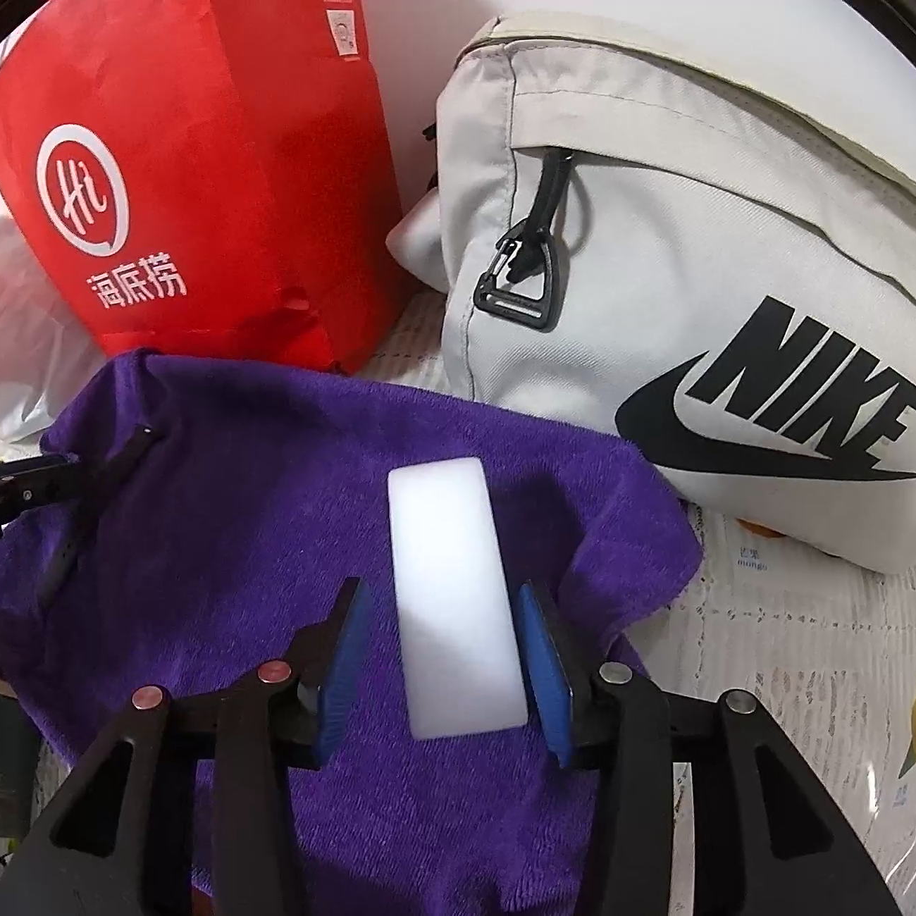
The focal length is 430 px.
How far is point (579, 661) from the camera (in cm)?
8.0
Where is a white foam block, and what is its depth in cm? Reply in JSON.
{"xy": [464, 685], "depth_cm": 10.0}
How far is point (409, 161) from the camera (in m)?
0.21
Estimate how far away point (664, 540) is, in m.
0.13
